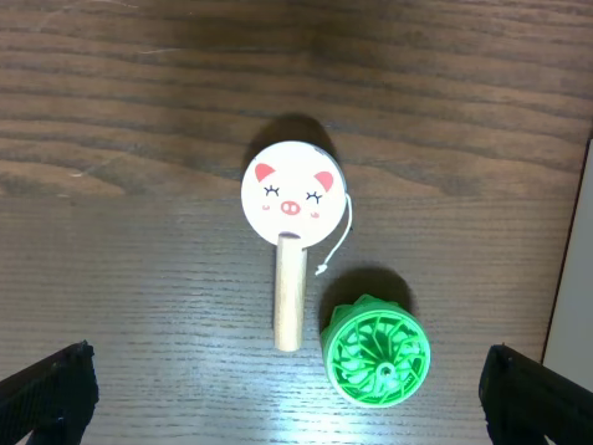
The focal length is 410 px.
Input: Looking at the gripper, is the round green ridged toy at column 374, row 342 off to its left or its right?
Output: Right
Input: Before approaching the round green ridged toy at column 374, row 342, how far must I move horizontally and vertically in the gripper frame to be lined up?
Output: Right by 1.7 inches, down by 2.4 inches
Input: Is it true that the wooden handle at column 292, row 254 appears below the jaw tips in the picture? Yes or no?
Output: No
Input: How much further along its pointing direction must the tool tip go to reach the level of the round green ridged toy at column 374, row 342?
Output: About 3.0 inches
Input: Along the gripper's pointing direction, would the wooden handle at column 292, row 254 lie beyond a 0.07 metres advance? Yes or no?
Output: Yes
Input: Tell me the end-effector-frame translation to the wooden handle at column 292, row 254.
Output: Right by 0.2 inches, down by 1.0 inches, forward by 3.7 inches
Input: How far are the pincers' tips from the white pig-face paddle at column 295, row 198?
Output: About 4.1 inches
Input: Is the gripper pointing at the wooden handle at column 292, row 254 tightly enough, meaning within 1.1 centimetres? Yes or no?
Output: No
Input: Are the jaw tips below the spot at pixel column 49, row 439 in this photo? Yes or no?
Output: No
